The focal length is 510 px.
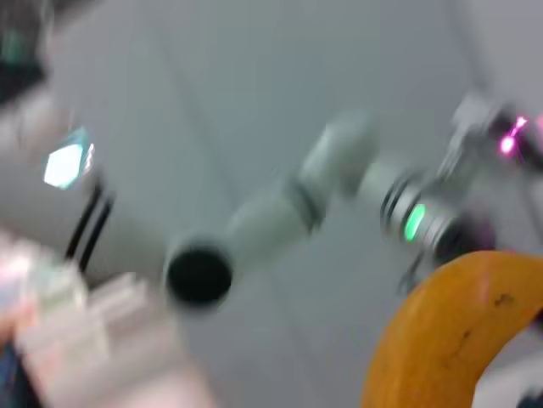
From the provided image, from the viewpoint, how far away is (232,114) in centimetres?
122.4

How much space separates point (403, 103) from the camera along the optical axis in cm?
122.7

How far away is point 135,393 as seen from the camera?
2228mm

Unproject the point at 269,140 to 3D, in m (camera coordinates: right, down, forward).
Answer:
(-0.019, -0.158, 1.238)

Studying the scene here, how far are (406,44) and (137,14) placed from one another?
2.037 ft

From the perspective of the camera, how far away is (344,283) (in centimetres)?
136.1

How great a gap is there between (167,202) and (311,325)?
507mm

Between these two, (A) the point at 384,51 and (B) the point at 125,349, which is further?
(B) the point at 125,349

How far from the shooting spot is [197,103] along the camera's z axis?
121.9 centimetres

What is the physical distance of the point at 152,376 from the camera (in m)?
2.21

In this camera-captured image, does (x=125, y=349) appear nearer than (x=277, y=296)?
No

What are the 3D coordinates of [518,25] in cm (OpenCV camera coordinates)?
(49.7, -37.1, 106.8)

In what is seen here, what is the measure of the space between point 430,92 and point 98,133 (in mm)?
795

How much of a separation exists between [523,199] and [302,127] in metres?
0.62

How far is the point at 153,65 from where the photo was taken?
120.2 centimetres

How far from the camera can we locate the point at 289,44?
1193 millimetres

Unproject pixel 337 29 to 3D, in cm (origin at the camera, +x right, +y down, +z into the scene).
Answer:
(13.8, -40.7, 119.0)

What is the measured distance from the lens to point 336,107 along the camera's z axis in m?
1.22

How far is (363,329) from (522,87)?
28.09 inches

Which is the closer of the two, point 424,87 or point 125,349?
point 424,87

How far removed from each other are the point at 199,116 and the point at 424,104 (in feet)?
1.76
